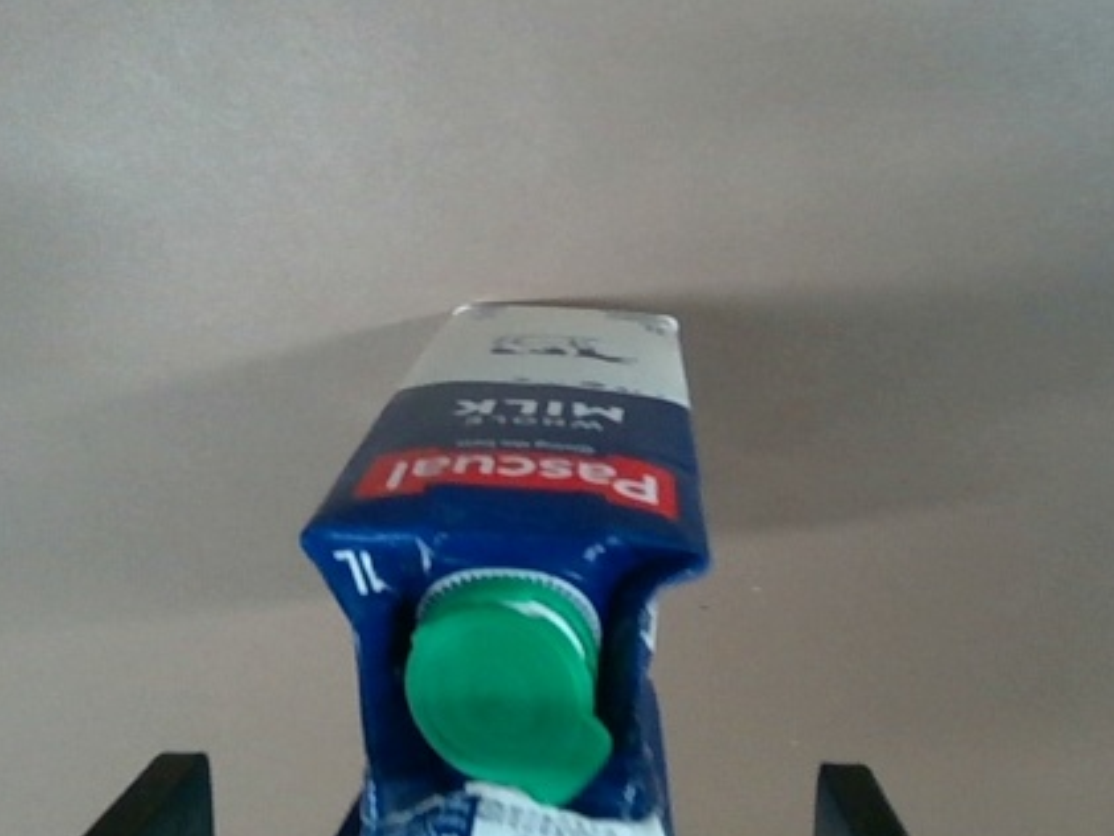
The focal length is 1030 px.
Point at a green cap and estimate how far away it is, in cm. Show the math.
Pixel: (504, 652)
Endpoints: (508, 572), (508, 784)
Apparent span = 784 - 572 = 212 px
Actual span ≈ 3.3 cm
Distance = focal length · actual span / apparent span = 1030 · 3.3 / 212 = 16.0 cm
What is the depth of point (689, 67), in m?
0.315
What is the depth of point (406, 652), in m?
0.164
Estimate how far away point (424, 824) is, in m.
0.170
